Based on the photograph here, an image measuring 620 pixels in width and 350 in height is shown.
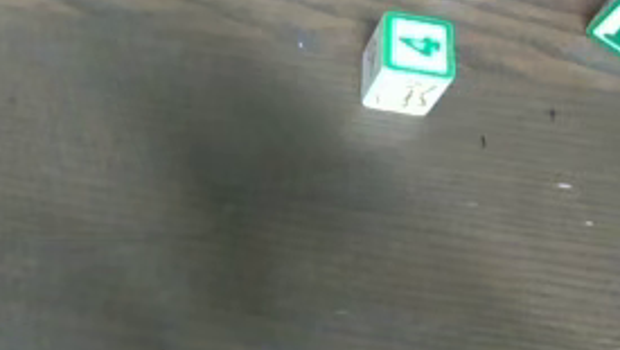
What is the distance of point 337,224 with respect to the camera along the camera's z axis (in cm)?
29.9

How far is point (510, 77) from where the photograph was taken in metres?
0.351

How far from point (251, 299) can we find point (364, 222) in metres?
0.057

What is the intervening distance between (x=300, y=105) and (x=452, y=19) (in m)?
0.092

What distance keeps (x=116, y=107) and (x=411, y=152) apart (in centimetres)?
12.6

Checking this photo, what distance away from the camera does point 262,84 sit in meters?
0.319

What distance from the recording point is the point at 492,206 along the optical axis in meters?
0.320

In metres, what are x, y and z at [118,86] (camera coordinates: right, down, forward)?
(-0.082, -0.037, 0.302)

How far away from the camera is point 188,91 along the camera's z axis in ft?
1.013

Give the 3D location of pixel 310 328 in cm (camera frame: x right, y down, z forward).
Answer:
(-0.1, 5.7, 28.0)

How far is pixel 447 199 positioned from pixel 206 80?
11.3cm

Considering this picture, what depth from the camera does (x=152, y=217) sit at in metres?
0.282

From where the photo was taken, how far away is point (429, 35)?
0.311 meters

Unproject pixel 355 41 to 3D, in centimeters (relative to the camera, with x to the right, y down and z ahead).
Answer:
(1.9, -6.1, 34.0)

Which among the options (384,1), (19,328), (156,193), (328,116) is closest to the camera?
(19,328)

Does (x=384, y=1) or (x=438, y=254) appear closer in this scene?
(x=438, y=254)

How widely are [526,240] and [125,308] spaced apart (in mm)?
165

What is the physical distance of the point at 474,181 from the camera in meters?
0.323

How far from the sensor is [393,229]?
30.5 centimetres

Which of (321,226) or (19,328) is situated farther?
(321,226)

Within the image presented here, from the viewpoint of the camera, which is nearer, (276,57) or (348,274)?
(348,274)

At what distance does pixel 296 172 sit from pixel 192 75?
62mm

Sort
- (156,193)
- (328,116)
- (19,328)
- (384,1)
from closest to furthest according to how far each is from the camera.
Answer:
(19,328) → (156,193) → (328,116) → (384,1)
